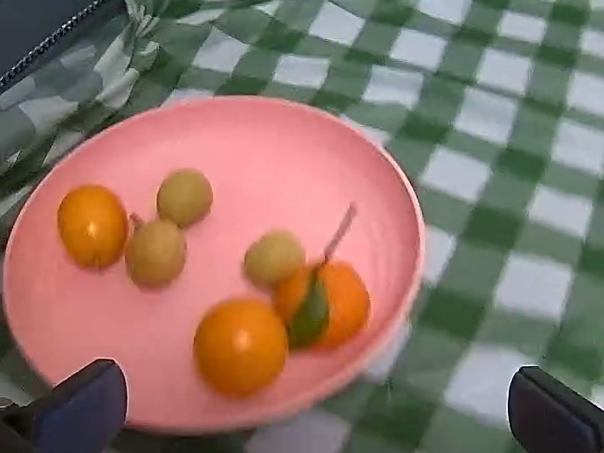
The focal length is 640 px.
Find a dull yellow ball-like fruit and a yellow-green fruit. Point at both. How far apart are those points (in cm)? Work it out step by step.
Dull yellow ball-like fruit: at (275, 255), depth ~ 27.9 cm
Yellow-green fruit: at (185, 193), depth ~ 30.4 cm
Gap in the image plane ~ 5.3 cm
Depth gap = 30.4 - 27.9 = 2.5 cm
Straight-line distance = sqrt(gap in the image plane**2 + depth gap**2) = sqrt(5.3**2 + 2.5**2) = 5.9 cm
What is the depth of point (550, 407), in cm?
11.2
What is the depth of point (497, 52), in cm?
41.3
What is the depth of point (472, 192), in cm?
33.3
